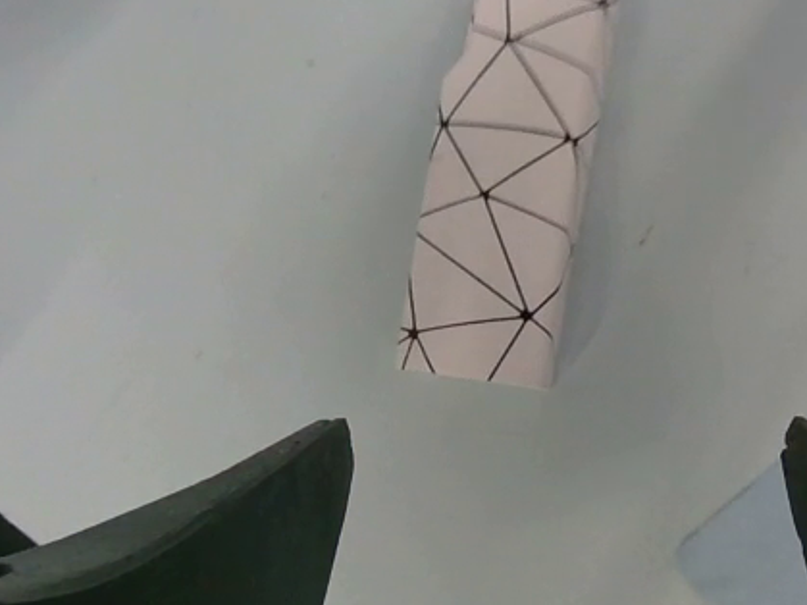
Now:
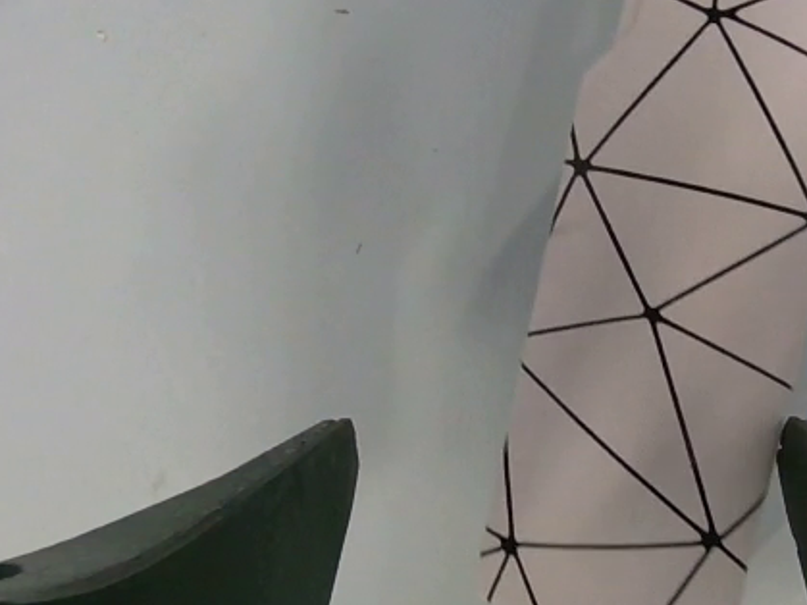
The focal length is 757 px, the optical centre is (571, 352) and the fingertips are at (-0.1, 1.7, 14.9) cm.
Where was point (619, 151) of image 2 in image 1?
[463, 114]
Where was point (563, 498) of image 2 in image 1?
[444, 301]
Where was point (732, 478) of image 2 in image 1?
[536, 280]
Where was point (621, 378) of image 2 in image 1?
[471, 232]
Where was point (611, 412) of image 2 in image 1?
[467, 251]
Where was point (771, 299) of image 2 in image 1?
[548, 182]
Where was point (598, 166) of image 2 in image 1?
[453, 123]
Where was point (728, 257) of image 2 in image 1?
[523, 161]
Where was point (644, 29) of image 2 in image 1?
[473, 51]
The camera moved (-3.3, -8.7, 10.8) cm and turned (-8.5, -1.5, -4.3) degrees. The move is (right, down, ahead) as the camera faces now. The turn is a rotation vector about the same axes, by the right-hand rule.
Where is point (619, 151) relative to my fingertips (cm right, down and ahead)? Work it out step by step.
Match in image 1: (463, 114)
Lens distortion: small
Corrected for the turn = (463, 114) rotated by (8.5, 1.5, 4.3) degrees = (501, -23)
Parallax in y = -23 − 151 = -174 px
Pixels from centre = -23 − 352 = -375 px
Depth = (focal length × move down − pixels from centre × move ahead) / parallax = (757 × (-8.7) − (-375) × 10.8) / (-174) = (-6585.9 − (-4050)) / (-174) = -2535.9 / (-174) = 14.6 cm
Right of the camera = (x − centre x) × depth / focal length = (619 − 571) × 14.6 / 757 = 0.9 cm
Down from the camera = (y − centre y) × depth / focal length = (151 − 352) × 14.6 / 757 = -3.9 cm
From the fingertips = (right, down, depth) − fingertips = (0.9, -3.9, 14.6) − (-0.1, 1.7, 14.9) = (1.0, -5.6, -0.3) cm
Is that point where the fingertips would close? no
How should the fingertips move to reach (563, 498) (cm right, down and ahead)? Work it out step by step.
Match in image 1: (444, 301)
Lens distortion: small
Corrected for the turn = (444, 301) rotated by (8.5, 1.5, 4.3) degrees = (470, 178)
Parallax in y = 178 − 498 = -320 px
Pixels from centre = 178 − 352 = -174 px
Depth = (focal length × move down − pixels from centre × move ahead) / parallax = (757 × (-8.7) − (-174) × 10.8) / (-320) = (-6585.9 − (-1879.2)) / (-320) = -4706.7 / (-320) = 14.7 cm
Right of the camera = (x − centre x) × depth / focal length = (563 − 571) × 14.7 / 757 = -0.2 cm
Down from the camera = (y − centre y) × depth / focal length = (498 − 352) × 14.7 / 757 = 2.8 cm
From the fingertips = (right, down, depth) − fingertips = (-0.2, 2.8, 14.7) − (-0.1, 1.7, 14.9) = (-0.1, 1.1, -0.2) cm
Is that point where the fingertips would close? yes
